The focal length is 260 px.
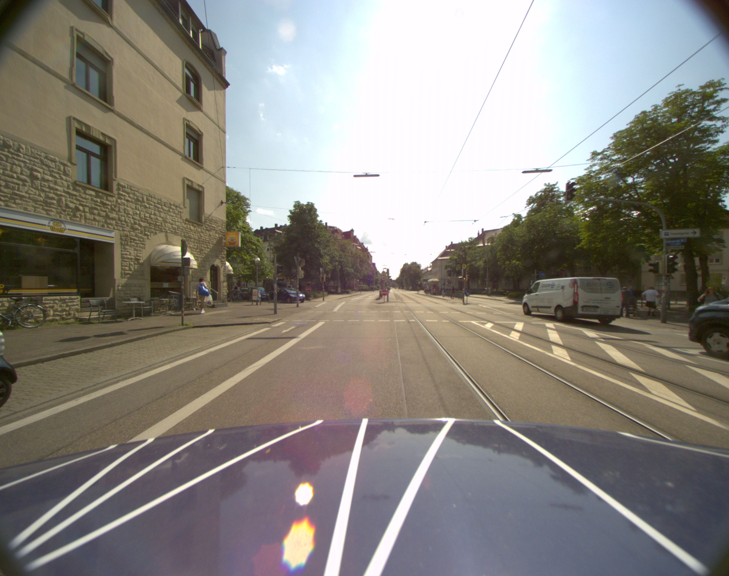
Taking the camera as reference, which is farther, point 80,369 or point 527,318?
point 527,318

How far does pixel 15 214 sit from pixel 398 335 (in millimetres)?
12428

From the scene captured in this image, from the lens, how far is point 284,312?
16317 millimetres

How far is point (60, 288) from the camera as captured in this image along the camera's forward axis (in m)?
9.47

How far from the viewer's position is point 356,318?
44.8ft

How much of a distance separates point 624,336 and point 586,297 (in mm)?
1894

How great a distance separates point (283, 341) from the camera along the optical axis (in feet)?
26.9

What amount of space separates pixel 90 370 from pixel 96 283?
25.0 ft

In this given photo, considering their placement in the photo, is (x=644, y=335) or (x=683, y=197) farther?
(x=683, y=197)

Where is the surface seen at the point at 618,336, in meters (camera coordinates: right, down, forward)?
(8.82, 1.58, 8.94)

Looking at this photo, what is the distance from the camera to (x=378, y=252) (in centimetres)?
4788

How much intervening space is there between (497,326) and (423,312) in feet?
20.3

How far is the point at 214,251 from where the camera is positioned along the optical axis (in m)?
16.5

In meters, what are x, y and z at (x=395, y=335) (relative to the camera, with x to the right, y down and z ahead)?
(1.03, 1.56, 8.98)

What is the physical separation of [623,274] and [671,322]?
35765 millimetres

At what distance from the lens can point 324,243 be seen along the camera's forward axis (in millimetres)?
36708

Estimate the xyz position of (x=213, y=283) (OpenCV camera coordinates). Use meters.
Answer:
(-10.10, -0.48, 16.94)

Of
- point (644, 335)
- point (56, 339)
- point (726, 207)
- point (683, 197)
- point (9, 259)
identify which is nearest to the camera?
point (56, 339)

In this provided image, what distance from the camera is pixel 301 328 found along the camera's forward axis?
10865mm

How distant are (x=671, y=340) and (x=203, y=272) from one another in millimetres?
21405

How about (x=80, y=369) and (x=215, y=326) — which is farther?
(x=215, y=326)

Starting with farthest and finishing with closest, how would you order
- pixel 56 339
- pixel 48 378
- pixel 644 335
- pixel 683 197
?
pixel 683 197 > pixel 644 335 > pixel 56 339 > pixel 48 378

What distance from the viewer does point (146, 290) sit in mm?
11896
